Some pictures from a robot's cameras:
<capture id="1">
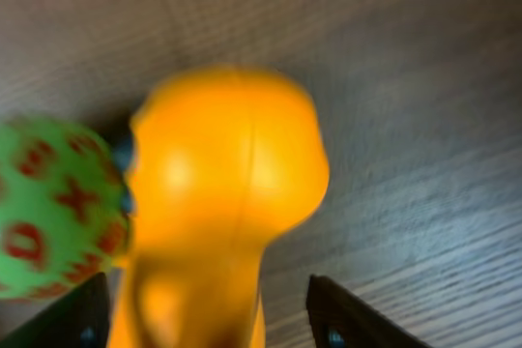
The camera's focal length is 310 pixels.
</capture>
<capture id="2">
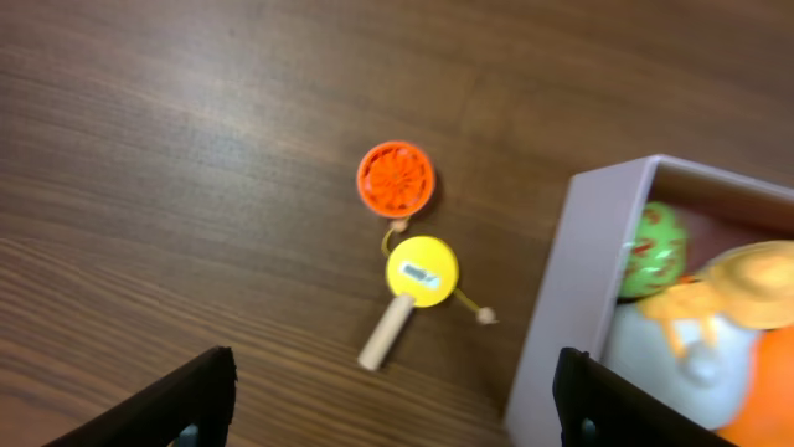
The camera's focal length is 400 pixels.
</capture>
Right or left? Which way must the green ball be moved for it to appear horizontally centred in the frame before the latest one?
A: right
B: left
A
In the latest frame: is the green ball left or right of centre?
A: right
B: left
A
